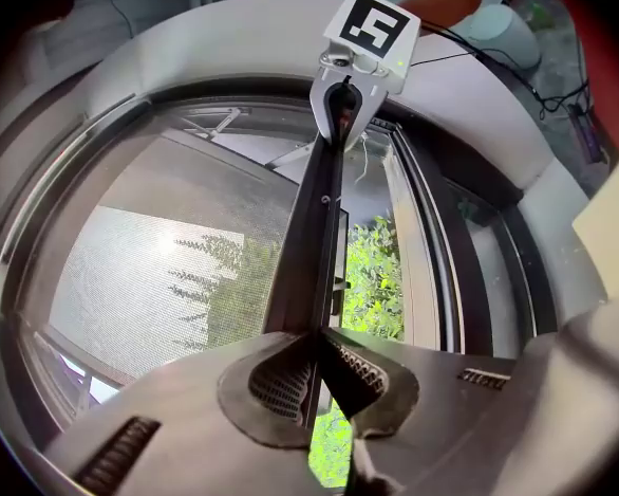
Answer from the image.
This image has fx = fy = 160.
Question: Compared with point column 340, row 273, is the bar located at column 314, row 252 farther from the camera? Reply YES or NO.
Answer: NO

